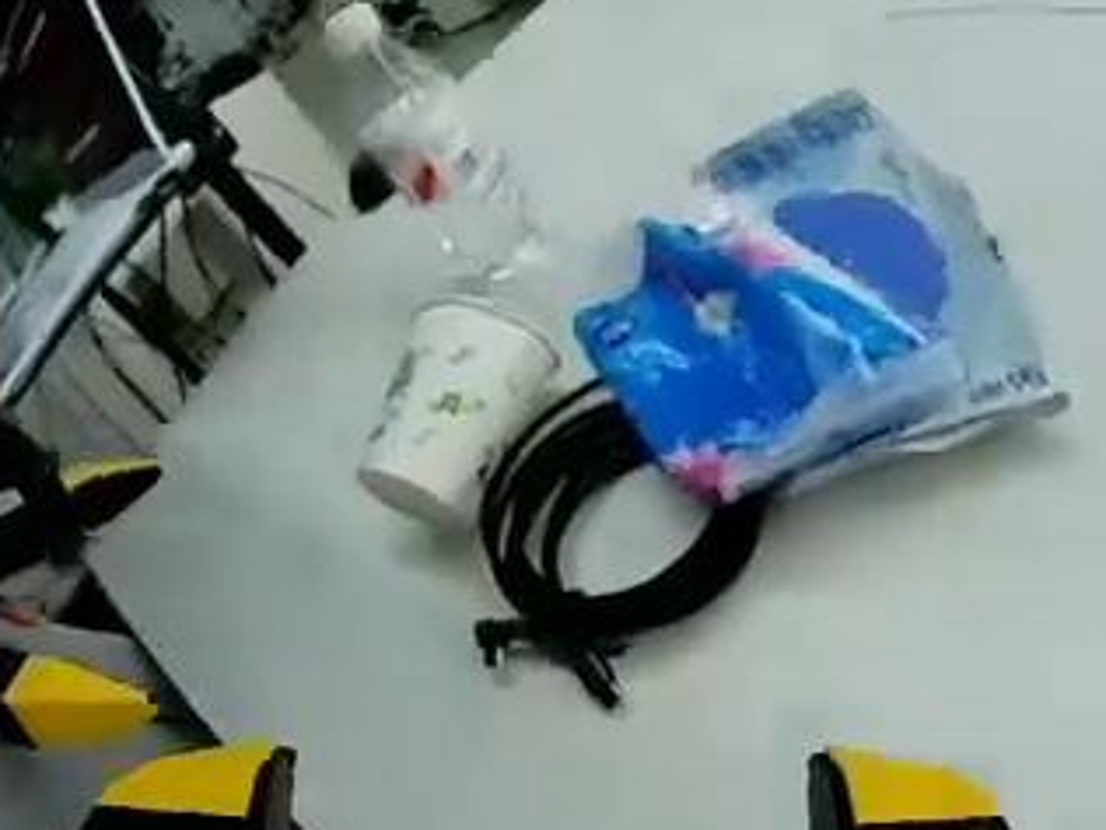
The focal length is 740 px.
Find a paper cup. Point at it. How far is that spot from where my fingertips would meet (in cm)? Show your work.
Where the fingertips would meet: at (601, 706), depth ≈ 12.8 cm
Paper cup: at (474, 376), depth ≈ 29.4 cm
Forward = object depth − fingertip depth = 29.4 − 12.8 = 16.6 cm
Right of the fingertips ≈ -3.7 cm
Down from the fingertips ≈ -6.7 cm
Distance = √(forward² + right² + down²) = √(16.6² + (-3.7)² + (-6.7)²) = 18.3 cm
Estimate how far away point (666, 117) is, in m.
0.462
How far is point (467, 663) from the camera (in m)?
0.270
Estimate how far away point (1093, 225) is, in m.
0.239
